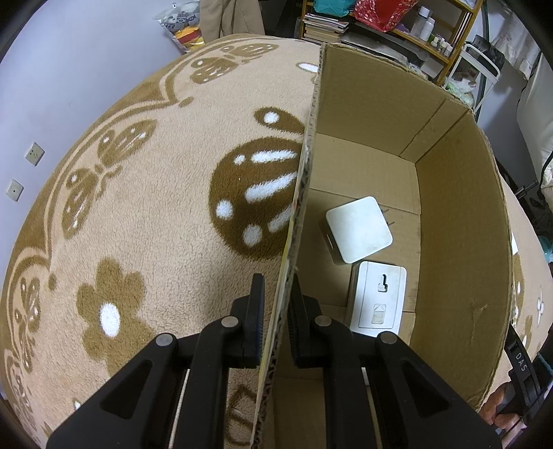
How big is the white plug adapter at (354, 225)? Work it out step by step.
Physical span ≈ 4.5 cm
Opposite edges: (345, 203), (367, 257)
Span in pixels = √((367 - 345)² + (257 - 203)²) = 58 px
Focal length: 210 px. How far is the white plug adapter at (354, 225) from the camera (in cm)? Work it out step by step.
Depth = focal length × physical span / span in pixels = 210 × 4.5 / 58 = 16.3 cm
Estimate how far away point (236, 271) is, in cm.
16.5
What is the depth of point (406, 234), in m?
0.174
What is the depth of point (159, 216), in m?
0.178
